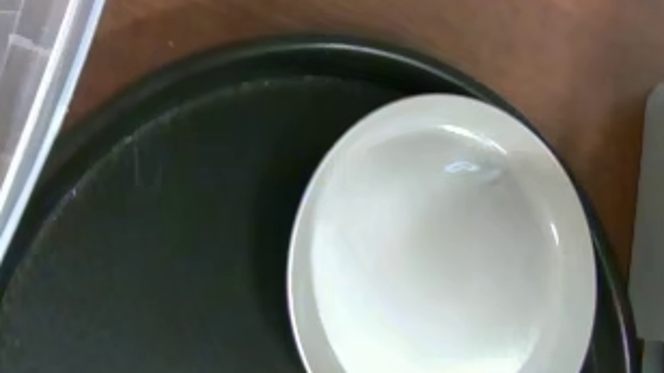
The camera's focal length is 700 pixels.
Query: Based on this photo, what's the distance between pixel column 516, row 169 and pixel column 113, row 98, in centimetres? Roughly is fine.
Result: Approximately 21 centimetres
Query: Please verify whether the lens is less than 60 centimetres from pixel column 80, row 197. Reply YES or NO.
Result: YES
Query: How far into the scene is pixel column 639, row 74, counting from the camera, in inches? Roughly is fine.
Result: Approximately 18 inches
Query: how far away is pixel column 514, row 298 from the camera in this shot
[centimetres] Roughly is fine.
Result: Approximately 38 centimetres
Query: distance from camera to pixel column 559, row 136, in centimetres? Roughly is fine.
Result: Approximately 43 centimetres
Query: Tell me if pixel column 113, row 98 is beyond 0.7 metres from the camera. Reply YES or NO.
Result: NO
